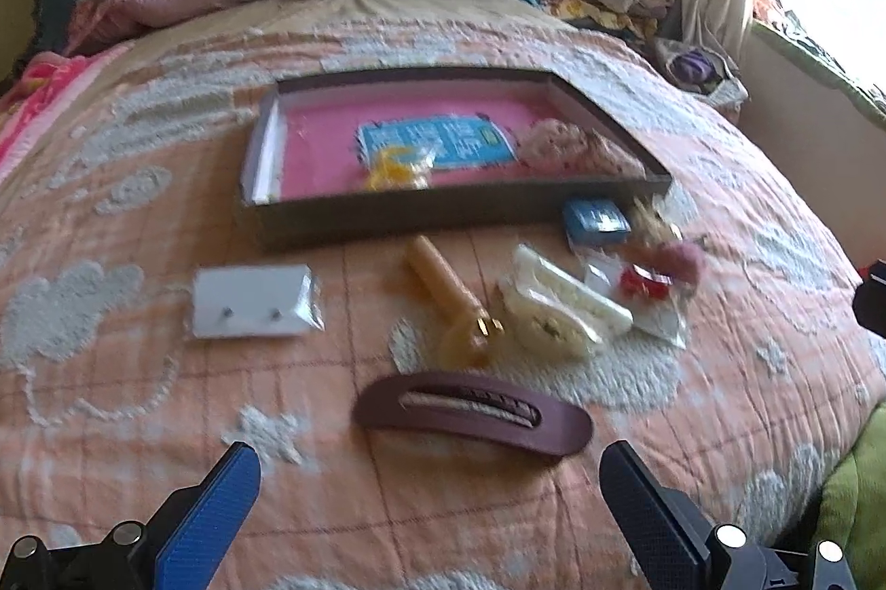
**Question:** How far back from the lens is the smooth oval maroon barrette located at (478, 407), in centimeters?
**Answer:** 18.2 cm

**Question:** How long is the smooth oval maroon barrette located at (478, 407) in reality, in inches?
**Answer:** 4.2 in

